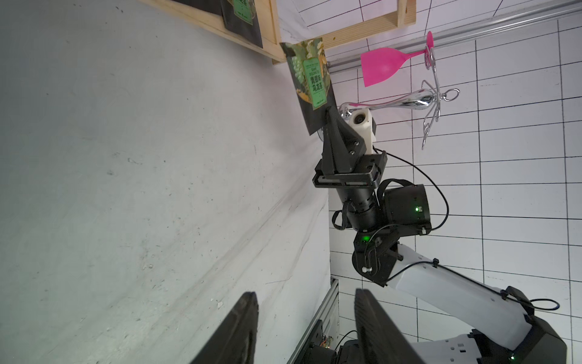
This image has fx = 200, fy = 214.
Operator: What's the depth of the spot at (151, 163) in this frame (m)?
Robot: 0.180 meters
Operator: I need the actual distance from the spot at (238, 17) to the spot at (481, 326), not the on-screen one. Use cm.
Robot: 50.0 centimeters
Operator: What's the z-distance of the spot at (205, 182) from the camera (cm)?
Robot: 23.2 centimeters
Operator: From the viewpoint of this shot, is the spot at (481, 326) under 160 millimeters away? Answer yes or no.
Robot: no
